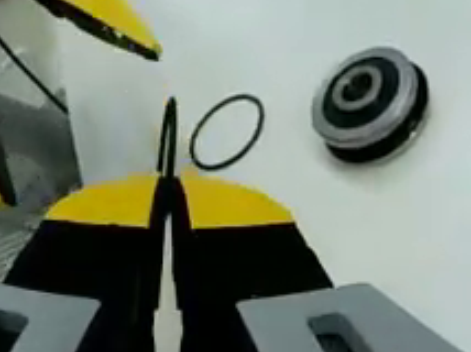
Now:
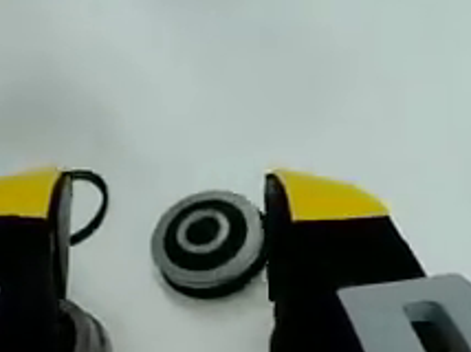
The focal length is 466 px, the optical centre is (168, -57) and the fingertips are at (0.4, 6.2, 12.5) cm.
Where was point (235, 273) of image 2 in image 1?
[397, 117]
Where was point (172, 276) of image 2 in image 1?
[337, 141]
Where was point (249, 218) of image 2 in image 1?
[401, 68]
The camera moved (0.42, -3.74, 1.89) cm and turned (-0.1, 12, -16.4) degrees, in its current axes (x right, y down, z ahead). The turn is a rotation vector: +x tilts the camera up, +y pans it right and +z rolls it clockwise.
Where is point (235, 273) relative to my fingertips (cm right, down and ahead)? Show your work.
Same point in image 1: (397, 117)
Lens distortion: too large to triangulate
Estimated depth ≈ 12.6 cm
Right of the camera ≈ 2.3 cm
Down from the camera ≈ 11.0 cm
From the fingertips = (right, down, depth) − fingertips = (2.3, 11.0, 12.6) − (0.4, 6.2, 12.5) = (1.9, 4.8, 0.1) cm
Is that point where the fingertips would close? no
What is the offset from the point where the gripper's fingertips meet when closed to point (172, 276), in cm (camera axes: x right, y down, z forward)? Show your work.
Same point in image 1: (337, 141)
Lens distortion: too large to triangulate
Estimated depth ≈ 13.2 cm
Right of the camera ≈ 0.2 cm
Down from the camera ≈ 11.6 cm
From the fingertips = (right, down, depth) − fingertips = (0.2, 11.6, 13.2) − (0.4, 6.2, 12.5) = (-0.2, 5.4, 0.7) cm
Is that point where the fingertips would close? no
